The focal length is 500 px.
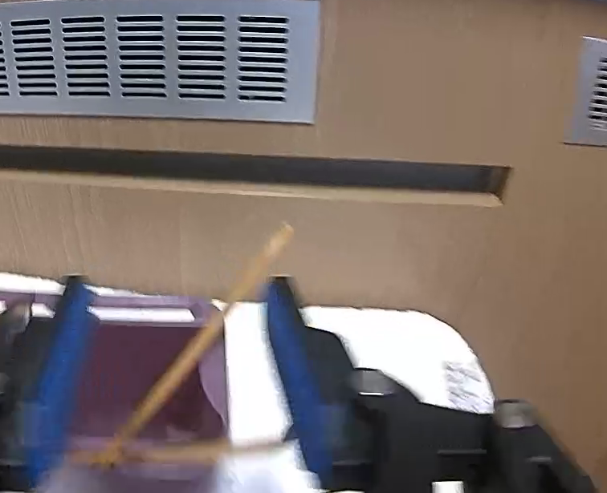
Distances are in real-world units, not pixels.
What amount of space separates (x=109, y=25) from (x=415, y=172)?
226 millimetres

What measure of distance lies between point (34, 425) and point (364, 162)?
286mm

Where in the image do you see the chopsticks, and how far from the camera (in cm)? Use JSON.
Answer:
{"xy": [178, 373], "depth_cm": 19.7}

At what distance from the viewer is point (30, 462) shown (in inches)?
2.72

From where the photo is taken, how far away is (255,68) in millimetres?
283

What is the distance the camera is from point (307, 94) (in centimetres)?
29.5

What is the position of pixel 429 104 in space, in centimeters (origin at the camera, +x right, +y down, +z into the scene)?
(8.4, -8.7, 30.3)

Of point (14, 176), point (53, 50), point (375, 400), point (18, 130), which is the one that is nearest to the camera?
point (375, 400)

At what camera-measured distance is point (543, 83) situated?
299 millimetres

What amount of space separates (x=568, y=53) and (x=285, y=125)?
8.11 inches

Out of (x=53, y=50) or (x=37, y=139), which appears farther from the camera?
(x=37, y=139)

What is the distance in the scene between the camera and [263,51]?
0.277 m

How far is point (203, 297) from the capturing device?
38.4cm

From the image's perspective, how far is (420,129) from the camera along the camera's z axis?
313 mm

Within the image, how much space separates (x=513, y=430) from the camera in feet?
0.276

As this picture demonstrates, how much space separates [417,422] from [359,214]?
26.8 cm

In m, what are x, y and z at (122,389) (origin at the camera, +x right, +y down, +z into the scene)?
(-0.088, 0.076, 0.234)

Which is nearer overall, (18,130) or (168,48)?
(168,48)
